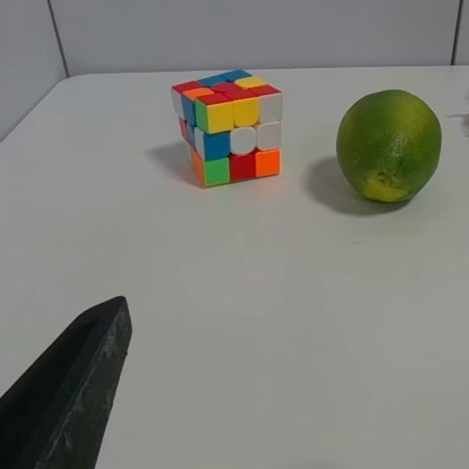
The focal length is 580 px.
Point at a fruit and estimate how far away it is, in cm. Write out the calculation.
Location: (388, 143)
Opposite edges: (389, 90), (389, 204)
Size in pixels = 204 − 90 = 114 px
True size ≈ 6.7 cm
Depth = focal length × true size / size in pixels = 580 × 6.7 / 114 = 34.1 cm
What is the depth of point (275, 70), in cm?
61.7
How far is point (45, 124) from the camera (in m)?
0.508
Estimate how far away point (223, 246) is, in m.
0.345
